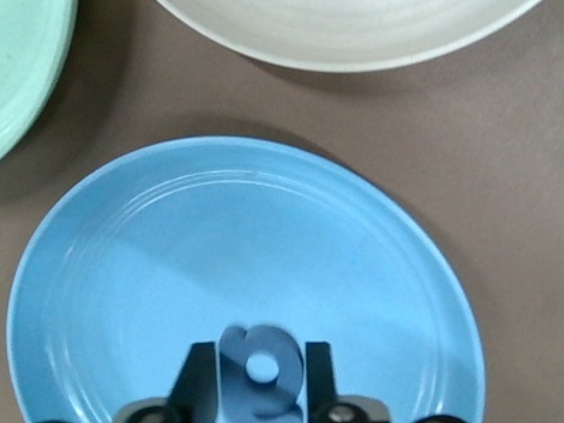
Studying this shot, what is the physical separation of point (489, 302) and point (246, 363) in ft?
0.407

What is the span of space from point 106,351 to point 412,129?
0.556 feet

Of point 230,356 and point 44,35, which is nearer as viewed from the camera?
point 230,356

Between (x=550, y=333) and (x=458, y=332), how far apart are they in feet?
0.146

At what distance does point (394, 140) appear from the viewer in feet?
0.704

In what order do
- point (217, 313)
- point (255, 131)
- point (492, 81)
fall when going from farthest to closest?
1. point (217, 313)
2. point (255, 131)
3. point (492, 81)

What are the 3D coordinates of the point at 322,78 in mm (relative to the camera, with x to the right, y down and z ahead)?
(16, -53, 213)

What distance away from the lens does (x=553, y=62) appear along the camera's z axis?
7.75 inches

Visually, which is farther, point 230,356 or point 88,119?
point 88,119

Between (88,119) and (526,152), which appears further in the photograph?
(88,119)

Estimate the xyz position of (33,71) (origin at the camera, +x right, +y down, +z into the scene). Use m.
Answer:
(-0.097, -0.055, 0.212)

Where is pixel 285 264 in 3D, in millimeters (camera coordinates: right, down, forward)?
(2, 22, 230)

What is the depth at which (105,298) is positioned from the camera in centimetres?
24.7

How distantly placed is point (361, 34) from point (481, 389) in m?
0.142

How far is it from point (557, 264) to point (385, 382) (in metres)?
0.086

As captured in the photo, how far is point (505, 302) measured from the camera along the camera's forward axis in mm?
225

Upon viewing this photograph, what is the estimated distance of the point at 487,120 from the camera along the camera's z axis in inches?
8.13

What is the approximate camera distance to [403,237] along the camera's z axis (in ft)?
0.676

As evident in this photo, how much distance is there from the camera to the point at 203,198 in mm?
225

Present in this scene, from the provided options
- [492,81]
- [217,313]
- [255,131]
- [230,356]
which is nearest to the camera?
[230,356]

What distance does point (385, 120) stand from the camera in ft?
0.699

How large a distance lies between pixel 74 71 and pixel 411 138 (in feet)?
0.470

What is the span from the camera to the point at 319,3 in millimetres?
197
